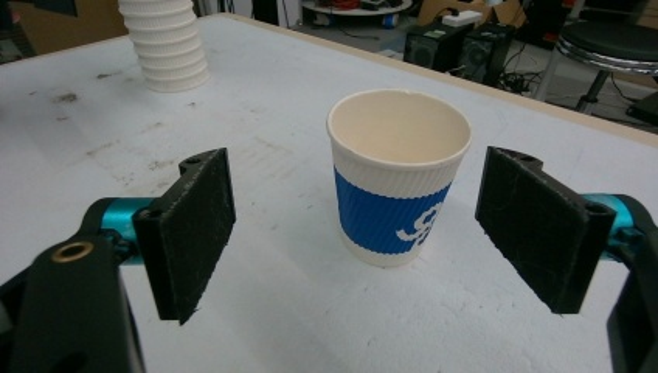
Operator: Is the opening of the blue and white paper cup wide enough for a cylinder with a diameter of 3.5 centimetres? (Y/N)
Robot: Y
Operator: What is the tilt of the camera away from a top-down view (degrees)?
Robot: 49
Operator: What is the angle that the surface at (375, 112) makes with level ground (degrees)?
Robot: 75
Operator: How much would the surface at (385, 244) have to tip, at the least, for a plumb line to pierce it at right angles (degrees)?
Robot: 86
